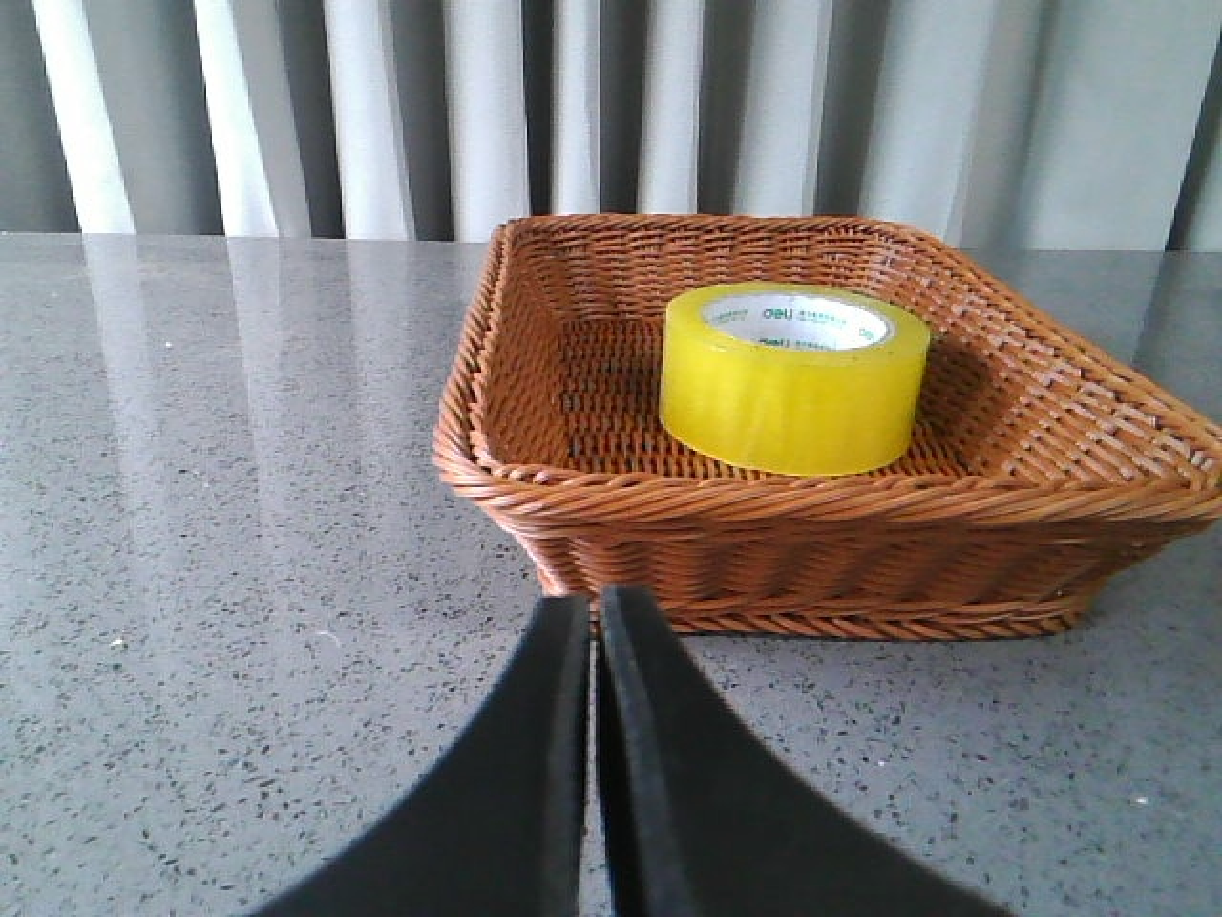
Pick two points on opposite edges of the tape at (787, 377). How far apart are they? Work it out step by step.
Physical size ≈ 10.3 cm
Opposite edges: (663, 370), (918, 389)
Size in the image = √((918 − 663)² + (389 − 370)²) = 256 px
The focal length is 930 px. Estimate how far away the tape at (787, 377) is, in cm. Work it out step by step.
Distance from the camera = focal length × physical size / size in the image = 930 × 10.3 / 256 = 37.4 cm
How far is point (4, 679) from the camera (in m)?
0.27
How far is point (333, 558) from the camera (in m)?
0.33
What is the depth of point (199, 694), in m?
0.27
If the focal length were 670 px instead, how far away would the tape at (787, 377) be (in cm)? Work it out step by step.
Distance from the camera = focal length × physical size / size in the image = 670 × 10.3 / 256 = 27.0 cm
